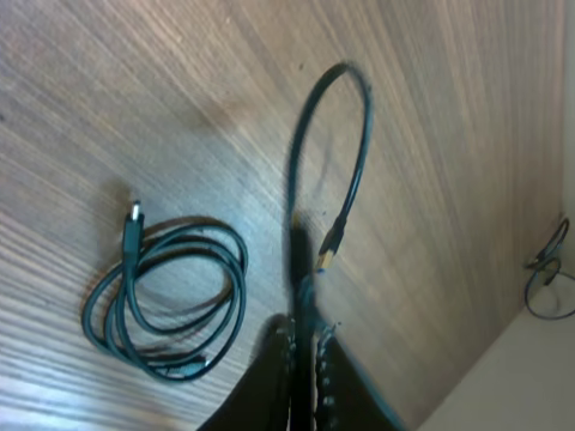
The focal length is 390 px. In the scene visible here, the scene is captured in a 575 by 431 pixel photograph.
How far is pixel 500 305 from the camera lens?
0.760 meters

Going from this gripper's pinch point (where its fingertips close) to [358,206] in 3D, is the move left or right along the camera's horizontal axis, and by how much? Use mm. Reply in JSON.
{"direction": "right", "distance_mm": 67}

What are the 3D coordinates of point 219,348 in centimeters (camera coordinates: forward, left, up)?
(37.3, 6.4, -12.7)

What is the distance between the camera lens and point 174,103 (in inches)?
9.68

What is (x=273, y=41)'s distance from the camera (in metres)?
0.261

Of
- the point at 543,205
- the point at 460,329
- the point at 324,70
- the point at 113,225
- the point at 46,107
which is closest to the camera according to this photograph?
the point at 46,107

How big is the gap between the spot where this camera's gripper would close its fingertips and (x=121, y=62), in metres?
0.198

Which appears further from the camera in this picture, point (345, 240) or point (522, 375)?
point (522, 375)

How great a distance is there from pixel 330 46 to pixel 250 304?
234 millimetres

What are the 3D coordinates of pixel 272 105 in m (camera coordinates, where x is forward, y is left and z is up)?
(0.283, 0.011, 0.079)

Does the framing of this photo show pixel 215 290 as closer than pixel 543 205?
Yes

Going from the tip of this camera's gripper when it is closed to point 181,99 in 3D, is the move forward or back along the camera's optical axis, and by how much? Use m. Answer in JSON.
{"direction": "forward", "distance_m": 0.152}

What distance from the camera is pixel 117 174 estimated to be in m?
0.248

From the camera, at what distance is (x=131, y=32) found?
216 millimetres

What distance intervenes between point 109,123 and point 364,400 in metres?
0.223

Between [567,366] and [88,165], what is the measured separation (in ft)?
3.091

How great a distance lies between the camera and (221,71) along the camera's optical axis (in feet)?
0.827

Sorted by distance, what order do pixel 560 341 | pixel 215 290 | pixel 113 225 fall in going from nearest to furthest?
pixel 113 225
pixel 215 290
pixel 560 341

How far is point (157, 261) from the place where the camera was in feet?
0.954

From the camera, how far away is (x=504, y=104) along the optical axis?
44.4 cm

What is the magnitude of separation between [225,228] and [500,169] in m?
0.395

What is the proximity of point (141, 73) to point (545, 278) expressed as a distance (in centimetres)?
93.2

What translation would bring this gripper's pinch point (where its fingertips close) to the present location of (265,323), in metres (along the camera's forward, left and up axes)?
(0.295, 0.026, -0.074)

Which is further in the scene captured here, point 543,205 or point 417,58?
point 543,205

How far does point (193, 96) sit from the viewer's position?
9.85 inches

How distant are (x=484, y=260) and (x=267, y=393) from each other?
2.099 feet

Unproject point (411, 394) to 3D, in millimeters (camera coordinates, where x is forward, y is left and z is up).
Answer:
(715, -233, -337)
